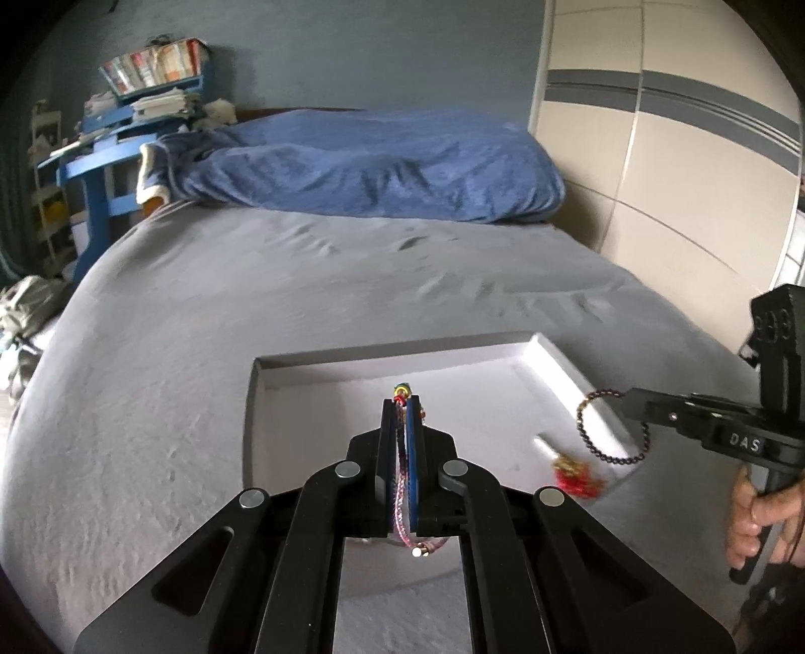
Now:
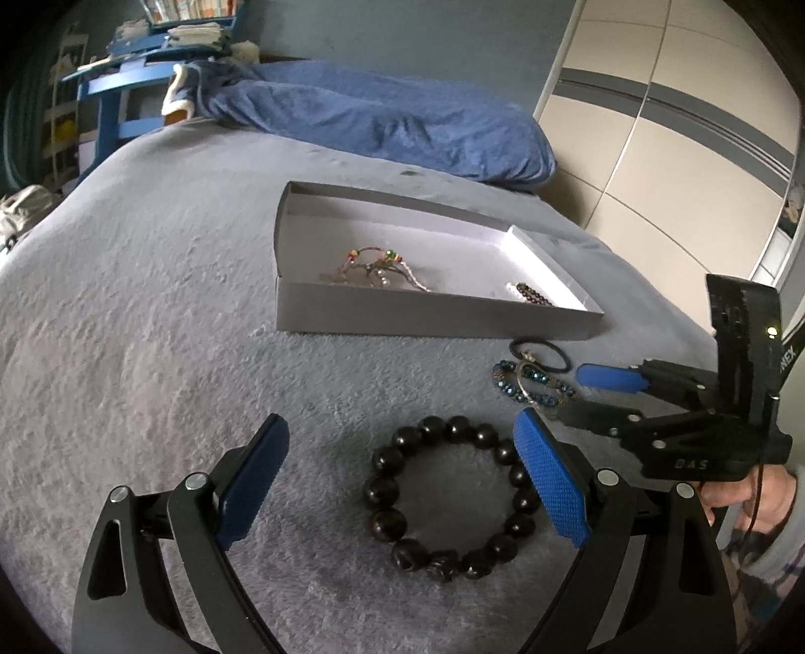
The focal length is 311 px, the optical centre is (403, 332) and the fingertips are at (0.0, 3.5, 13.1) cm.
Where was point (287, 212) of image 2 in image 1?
[263, 389]
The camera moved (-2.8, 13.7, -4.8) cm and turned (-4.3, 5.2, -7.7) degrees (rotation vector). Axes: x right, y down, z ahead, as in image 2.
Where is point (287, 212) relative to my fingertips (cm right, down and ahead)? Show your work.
Match in image 1: (263, 389)
Lens distortion: too large to triangulate
Estimated depth ≈ 28.4 cm
Right of the camera ≈ -11.8 cm
Down from the camera ≈ -12.3 cm
Offset = (right, down, depth) − fingertips = (-11.8, -12.3, 28.4) − (0.0, 3.5, 13.1) = (-11.8, -15.8, 15.3) cm
Would the fingertips close on that exact spot? no
